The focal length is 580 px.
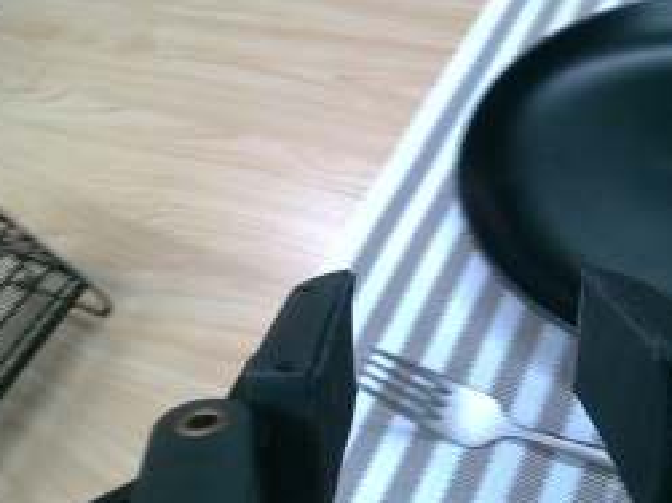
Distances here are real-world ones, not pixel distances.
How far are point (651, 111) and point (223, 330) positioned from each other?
242 millimetres

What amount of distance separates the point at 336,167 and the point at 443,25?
0.423 ft

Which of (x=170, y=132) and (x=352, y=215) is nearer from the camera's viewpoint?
(x=352, y=215)

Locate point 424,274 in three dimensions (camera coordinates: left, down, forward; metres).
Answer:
(-0.043, 0.011, 0.280)

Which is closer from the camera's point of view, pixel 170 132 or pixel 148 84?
pixel 170 132

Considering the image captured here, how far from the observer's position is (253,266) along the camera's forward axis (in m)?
0.32

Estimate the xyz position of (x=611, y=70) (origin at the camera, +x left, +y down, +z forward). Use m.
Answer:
(-0.145, -0.096, 0.294)

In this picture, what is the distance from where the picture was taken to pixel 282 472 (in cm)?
7.5

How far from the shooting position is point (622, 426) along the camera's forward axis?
0.08 meters

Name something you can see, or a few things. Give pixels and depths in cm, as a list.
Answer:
- fork (461, 413): 23.6 cm

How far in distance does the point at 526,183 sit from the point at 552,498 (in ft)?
0.47

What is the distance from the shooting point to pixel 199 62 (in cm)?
44.4

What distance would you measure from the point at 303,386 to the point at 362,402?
0.19 metres

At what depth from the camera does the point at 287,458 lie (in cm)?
7.4

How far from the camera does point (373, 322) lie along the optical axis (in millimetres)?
275

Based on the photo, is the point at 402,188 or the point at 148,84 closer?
the point at 402,188

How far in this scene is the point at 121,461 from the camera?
279mm

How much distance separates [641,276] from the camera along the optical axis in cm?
23.2
